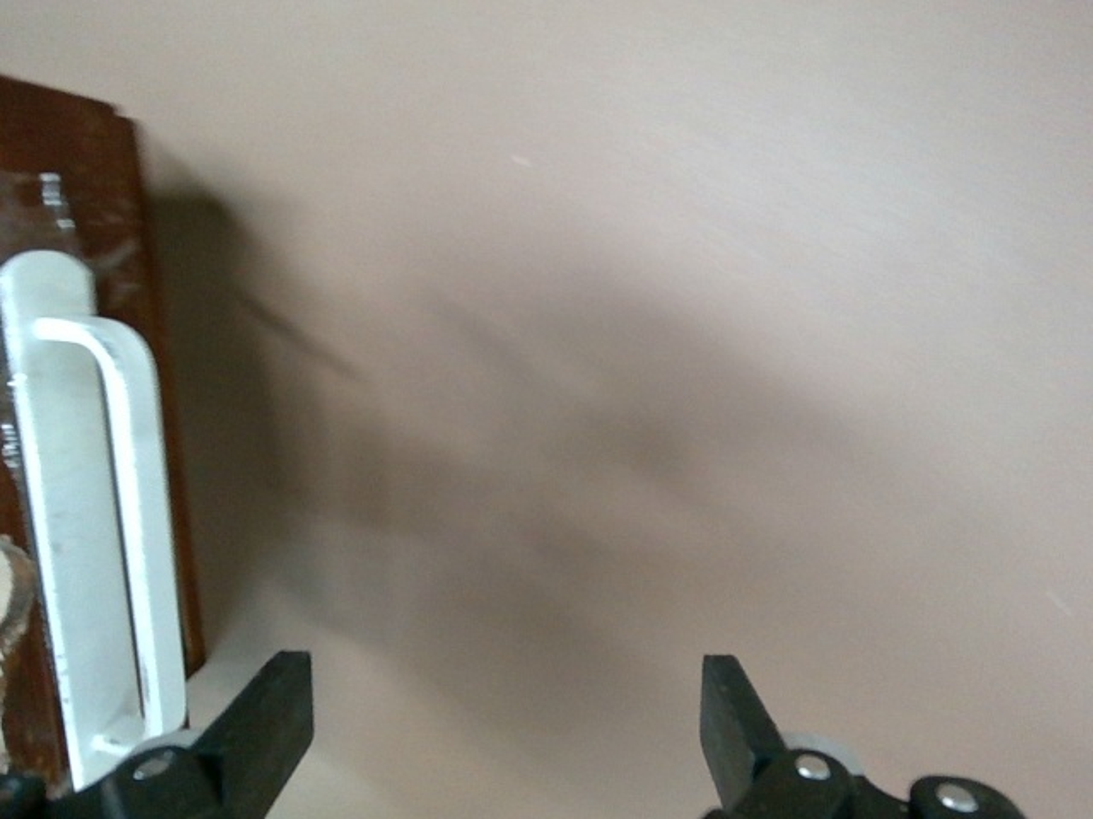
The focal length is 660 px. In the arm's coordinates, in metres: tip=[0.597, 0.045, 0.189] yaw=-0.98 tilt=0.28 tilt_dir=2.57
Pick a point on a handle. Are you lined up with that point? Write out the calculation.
Handle: pixel (105, 546)
Going straight down, the gripper lands at: (621, 417)
Offset right in the picture ~ -0.199 m
Offset up in the picture ~ -0.031 m
Picture right, in the arm's axes = (cos(yaw), sin(yaw)) = (cos(-0.98), sin(-0.98)) = (0.557, -0.830)
Picture up, in the arm's axes = (-sin(yaw), cos(yaw)) = (0.830, 0.557)
Move = offset right * picture right + offset up * picture up = -0.199 * (0.557, -0.830) + (-0.031) * (0.830, 0.557) = (-0.137, 0.148) m
New position = tip + move = (0.597, 0.045) + (-0.137, 0.148) = (0.460, 0.193) m
Length of the move = sqrt((-0.137)**2 + 0.148**2) = 0.202 m
Lined up (within 0.02 m)? 0.202 >= 0.02, so no
